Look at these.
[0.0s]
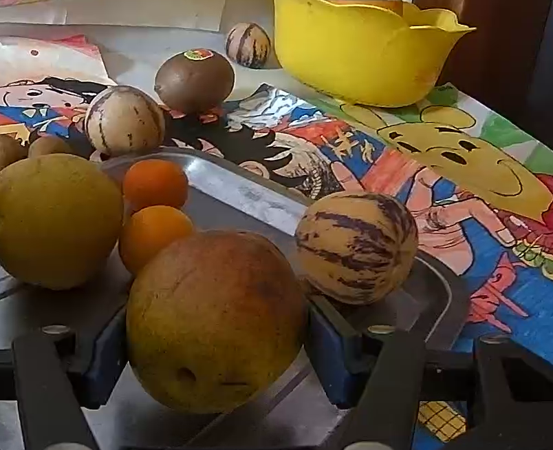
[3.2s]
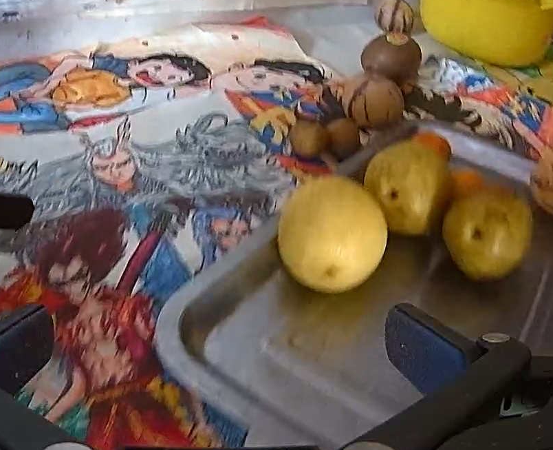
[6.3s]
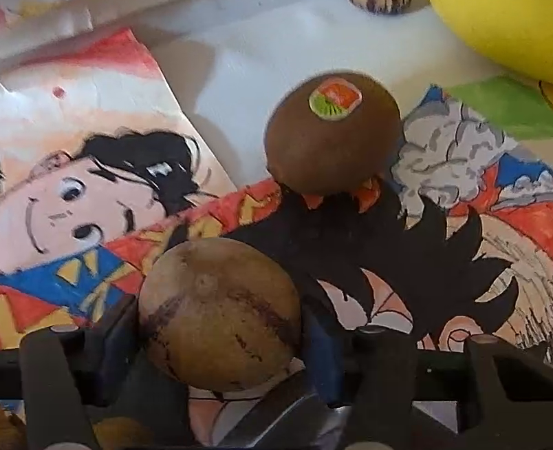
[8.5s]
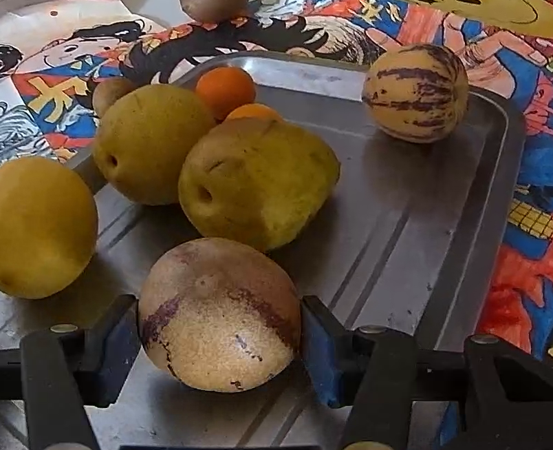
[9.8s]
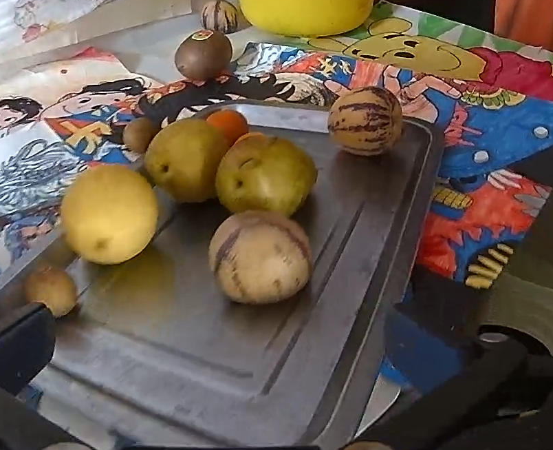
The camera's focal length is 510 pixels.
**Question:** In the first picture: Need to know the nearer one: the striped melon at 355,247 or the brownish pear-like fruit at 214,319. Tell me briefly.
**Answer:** The brownish pear-like fruit is nearer.

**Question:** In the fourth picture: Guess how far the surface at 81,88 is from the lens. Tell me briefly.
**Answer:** About 0.329 m.

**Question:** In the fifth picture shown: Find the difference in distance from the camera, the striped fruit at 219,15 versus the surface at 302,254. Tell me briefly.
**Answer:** Approximately 0.385 m.

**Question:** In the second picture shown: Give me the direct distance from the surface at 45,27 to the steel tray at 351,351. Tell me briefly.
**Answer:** Close to 0.418 m.

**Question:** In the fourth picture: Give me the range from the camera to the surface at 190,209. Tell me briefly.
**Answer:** 0.187 m from the camera.

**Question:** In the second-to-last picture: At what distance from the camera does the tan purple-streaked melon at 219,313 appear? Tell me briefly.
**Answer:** 0.126 m, roughly.

